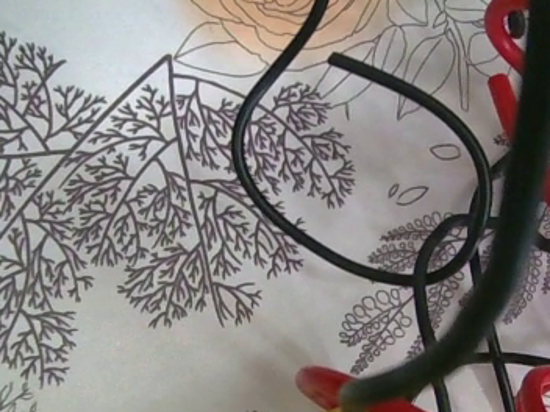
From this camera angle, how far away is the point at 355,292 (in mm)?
107

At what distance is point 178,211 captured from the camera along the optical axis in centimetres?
10.8

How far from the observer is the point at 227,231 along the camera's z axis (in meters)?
0.108

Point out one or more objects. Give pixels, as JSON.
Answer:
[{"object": "black wire", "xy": [533, 117]}]

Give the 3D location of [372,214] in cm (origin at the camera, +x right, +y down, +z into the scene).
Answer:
(1.8, 0.2, 10.8)

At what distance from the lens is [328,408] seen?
100 millimetres

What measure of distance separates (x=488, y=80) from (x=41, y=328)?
90 mm

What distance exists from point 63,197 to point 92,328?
23 mm

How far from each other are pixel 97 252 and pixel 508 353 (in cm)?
7.5

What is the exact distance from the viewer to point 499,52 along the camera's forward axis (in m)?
0.105

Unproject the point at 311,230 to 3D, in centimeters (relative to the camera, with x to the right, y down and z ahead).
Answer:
(0.7, 0.4, 10.8)

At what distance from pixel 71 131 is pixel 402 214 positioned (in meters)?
0.059

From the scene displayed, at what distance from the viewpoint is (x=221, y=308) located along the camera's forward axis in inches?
4.22

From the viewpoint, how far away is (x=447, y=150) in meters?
0.109

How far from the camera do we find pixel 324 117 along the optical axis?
0.109 meters
